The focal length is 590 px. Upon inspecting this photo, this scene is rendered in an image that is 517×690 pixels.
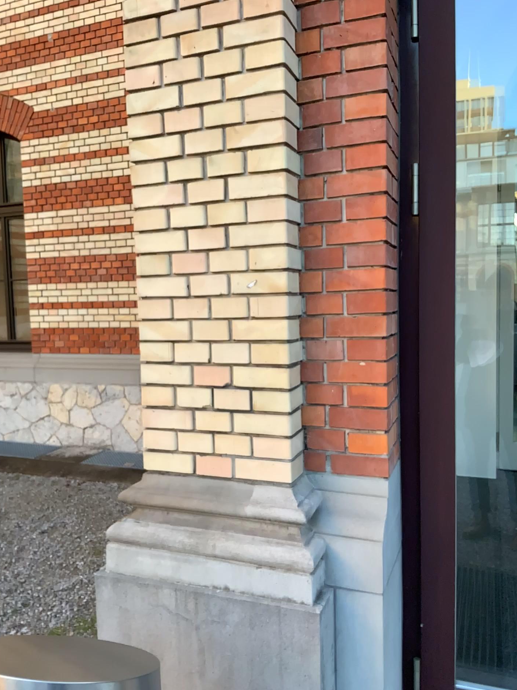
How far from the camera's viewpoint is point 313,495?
5.63 feet

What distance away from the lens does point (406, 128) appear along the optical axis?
1834mm

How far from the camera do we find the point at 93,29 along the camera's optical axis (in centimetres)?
183

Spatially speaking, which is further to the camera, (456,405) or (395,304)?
(456,405)

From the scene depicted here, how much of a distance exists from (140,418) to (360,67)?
4.12ft

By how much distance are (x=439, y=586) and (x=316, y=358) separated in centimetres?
87

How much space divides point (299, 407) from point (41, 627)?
1948 mm

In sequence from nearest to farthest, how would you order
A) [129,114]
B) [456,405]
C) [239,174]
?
[239,174] → [129,114] → [456,405]

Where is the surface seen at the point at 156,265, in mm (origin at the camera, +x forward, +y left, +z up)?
(1819, 315, 247)

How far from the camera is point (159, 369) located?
1.85 meters

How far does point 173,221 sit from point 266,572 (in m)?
1.07

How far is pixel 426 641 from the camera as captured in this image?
77.9 inches

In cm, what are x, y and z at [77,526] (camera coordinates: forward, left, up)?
(419, 129, -129)

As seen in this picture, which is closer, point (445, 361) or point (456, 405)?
point (445, 361)

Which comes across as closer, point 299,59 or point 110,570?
point 299,59

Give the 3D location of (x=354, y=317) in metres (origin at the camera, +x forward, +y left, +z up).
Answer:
(1.75, -0.29, 0.08)

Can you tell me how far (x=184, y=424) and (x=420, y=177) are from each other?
3.50 feet

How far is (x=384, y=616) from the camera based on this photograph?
195 cm

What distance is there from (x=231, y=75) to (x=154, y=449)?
1155 millimetres

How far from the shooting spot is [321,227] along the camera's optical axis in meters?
1.76

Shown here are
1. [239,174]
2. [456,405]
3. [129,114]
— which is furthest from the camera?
[456,405]

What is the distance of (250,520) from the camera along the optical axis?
1731 mm

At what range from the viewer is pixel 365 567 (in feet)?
5.66
